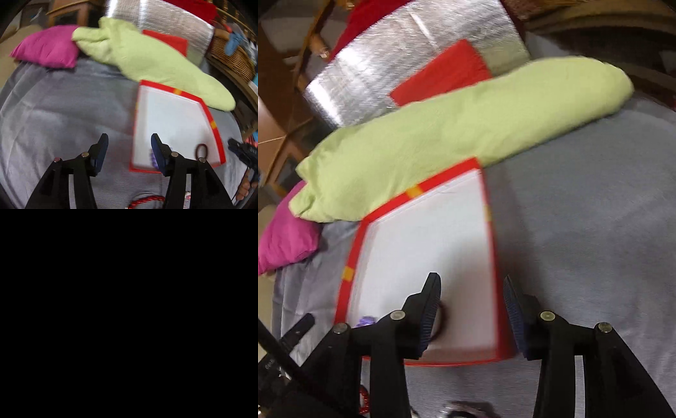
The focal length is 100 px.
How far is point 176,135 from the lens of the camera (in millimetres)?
210

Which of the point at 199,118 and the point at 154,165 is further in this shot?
the point at 199,118

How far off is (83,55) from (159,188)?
52.0cm

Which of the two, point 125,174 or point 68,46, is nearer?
point 125,174

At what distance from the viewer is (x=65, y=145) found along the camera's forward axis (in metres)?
0.15

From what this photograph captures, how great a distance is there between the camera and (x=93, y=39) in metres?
0.28

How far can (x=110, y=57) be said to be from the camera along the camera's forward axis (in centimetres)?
30.6

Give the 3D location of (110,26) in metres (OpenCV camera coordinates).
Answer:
(-0.070, -0.313, 0.266)

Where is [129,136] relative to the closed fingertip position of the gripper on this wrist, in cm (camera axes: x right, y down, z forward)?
(0.1, 1.9, 6.8)

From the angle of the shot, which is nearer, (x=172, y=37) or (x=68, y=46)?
(x=68, y=46)

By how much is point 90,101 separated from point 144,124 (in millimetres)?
148

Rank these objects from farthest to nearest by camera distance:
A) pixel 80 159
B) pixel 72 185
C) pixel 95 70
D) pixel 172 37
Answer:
1. pixel 172 37
2. pixel 95 70
3. pixel 72 185
4. pixel 80 159

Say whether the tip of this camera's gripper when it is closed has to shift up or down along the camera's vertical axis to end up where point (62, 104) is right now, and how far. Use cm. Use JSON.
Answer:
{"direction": "up", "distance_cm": 5.0}

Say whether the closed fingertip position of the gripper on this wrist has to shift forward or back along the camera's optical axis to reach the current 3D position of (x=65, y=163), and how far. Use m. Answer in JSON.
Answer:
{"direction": "back", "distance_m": 0.068}

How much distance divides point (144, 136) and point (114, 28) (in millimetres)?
380

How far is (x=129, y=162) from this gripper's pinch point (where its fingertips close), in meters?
0.07

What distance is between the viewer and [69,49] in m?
0.28

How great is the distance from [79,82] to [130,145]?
274 mm

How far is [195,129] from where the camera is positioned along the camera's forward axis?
232 mm

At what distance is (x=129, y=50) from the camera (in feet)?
0.91

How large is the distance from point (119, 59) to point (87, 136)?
0.25 m

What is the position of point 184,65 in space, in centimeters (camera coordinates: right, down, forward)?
(21.3, -16.9, 30.5)

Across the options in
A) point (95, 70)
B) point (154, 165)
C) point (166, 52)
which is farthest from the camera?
point (95, 70)

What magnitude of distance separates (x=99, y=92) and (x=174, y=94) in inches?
9.96

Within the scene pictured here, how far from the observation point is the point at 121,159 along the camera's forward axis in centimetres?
16.2

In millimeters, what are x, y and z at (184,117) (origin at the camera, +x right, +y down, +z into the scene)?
(161, 20, 258)

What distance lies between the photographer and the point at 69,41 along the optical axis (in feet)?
0.89
